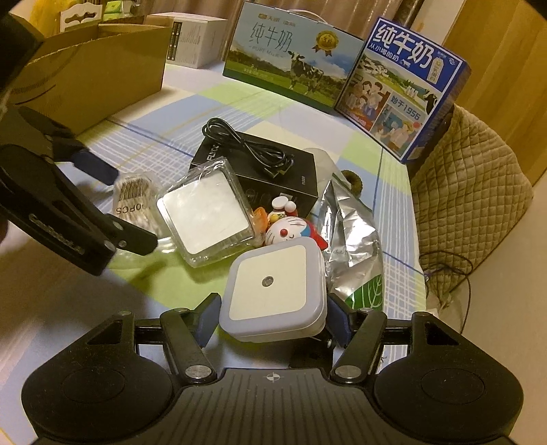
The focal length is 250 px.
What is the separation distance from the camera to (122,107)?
31.9 cm

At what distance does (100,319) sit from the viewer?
5.79 inches

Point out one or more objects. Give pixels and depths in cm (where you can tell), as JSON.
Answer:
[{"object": "white square night light", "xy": [274, 291], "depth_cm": 13.2}, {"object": "Doraemon toy", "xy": [291, 231]}, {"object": "black cable", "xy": [250, 147]}, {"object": "white box", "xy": [195, 41], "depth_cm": 45.6}, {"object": "open cardboard box", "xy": [89, 65], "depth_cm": 20.1}, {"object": "quilted chair", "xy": [468, 185], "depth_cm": 53.1}]

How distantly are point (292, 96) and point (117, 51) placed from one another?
397 millimetres

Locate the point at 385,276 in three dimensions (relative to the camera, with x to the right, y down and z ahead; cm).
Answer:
(12.7, 4.4, 26.8)

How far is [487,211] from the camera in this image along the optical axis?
0.55m

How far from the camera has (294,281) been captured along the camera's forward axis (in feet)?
0.43

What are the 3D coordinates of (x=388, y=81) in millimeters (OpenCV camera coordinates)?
(250, -340, 439)

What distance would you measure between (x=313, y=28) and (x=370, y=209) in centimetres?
40.7

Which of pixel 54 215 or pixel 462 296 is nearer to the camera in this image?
pixel 54 215

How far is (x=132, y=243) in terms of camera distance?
0.15 meters

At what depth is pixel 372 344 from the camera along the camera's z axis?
69 millimetres

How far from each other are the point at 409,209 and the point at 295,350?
12.73 inches

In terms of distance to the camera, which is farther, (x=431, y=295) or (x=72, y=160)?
(x=431, y=295)

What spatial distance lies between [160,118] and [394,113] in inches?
18.16

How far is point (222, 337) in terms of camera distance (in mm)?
173

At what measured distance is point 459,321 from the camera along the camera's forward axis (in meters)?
0.65

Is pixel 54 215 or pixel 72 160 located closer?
pixel 54 215
